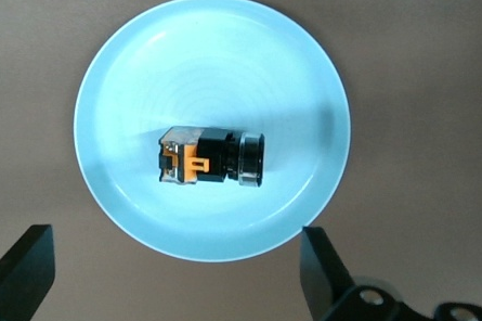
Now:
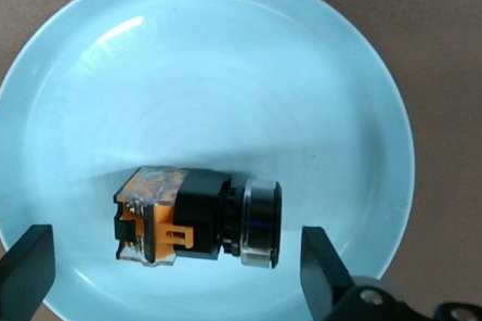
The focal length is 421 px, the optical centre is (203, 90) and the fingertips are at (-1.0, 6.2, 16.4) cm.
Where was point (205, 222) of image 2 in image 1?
[216, 156]
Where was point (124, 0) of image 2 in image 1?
[162, 19]
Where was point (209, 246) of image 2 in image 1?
[218, 171]
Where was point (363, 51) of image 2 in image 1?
[318, 53]
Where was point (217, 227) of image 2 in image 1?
[223, 159]
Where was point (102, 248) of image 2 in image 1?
[148, 179]
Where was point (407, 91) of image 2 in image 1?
[350, 80]
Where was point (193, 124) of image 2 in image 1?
[207, 98]
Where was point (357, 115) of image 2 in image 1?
[315, 93]
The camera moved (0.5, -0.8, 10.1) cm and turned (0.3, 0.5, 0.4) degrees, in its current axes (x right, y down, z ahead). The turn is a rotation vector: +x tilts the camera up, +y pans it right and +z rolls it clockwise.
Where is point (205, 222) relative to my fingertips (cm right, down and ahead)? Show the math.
Match in image 1: (216, 156)
Lens distortion: small
With the camera's turn undone = (216, 156) rotated by (-0.3, -0.5, -0.4) degrees = (213, 158)
Parallax in y = 158 - 222 = -64 px
Pixels from centre = 158 - 90 = 68 px
Depth = (focal length · move down - pixels from centre · move ahead) / parallax = (421 · (-0.8) - 68 · 10.1) / (-64) = (-336.8 - 686.8) / (-64) = -1023.6 / (-64) = 16.0 cm
Right of the camera = (x - centre x) · depth / focal length = (205 - 203) · 16.0 / 421 = 0.1 cm
Down from the camera = (y - centre y) · depth / focal length = (222 - 90) · 16.0 / 421 = 5.0 cm
From the fingertips = (right, down, depth) - fingertips = (0.1, 5.0, 16.0) - (-1.0, 6.2, 16.4) = (1.1, -1.2, -0.4) cm
If I closed now, would that point be between the fingertips? maybe
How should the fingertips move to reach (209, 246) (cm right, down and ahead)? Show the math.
Match in image 1: (218, 171)
Lens distortion: small
With the camera's turn undone = (218, 171) rotated by (-0.3, -0.5, -0.4) degrees = (215, 173)
Parallax in y = 173 - 246 = -73 px
Pixels from centre = 173 - 90 = 83 px
Depth = (focal length · move down - pixels from centre · move ahead) / parallax = (421 · (-0.8) - 83 · 10.1) / (-73) = (-336.8 - 838.3) / (-73) = -1175.1 / (-73) = 16.1 cm
Right of the camera = (x - centre x) · depth / focal length = (209 - 203) · 16.1 / 421 = 0.2 cm
Down from the camera = (y - centre y) · depth / focal length = (246 - 90) · 16.1 / 421 = 6.0 cm
From the fingertips = (right, down, depth) - fingertips = (0.2, 6.0, 16.1) - (-1.0, 6.2, 16.4) = (1.2, -0.2, -0.3) cm
If I closed now, would that point be between the fingertips? yes
